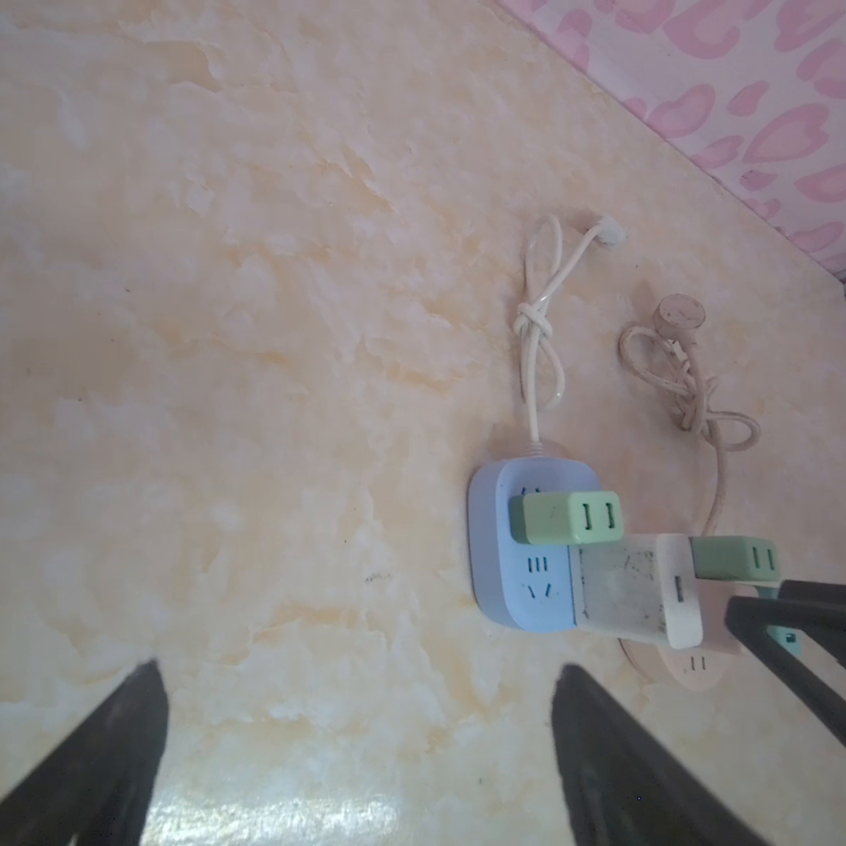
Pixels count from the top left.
(1) Can I get the width of the plug @ (553, 518)? [cm] Just the number.
Solution: 2.7
(2) How far away from the viewer does the plug @ (553, 518) sit? [cm] Just the number.
Solution: 25.5
